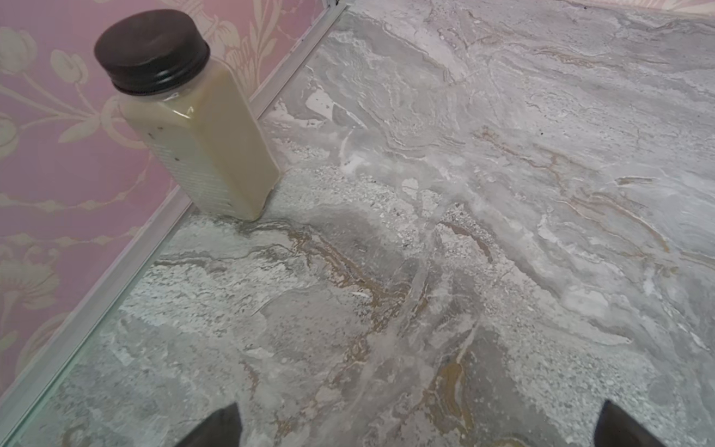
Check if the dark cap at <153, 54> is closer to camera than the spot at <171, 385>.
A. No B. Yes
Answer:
B
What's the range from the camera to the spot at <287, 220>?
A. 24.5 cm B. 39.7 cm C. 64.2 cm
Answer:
A
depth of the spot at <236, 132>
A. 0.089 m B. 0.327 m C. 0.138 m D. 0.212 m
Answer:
D
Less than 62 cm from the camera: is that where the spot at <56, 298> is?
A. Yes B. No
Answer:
A
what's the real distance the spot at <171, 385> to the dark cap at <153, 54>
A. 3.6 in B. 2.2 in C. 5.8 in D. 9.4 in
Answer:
C
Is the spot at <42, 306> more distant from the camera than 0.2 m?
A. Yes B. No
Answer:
A
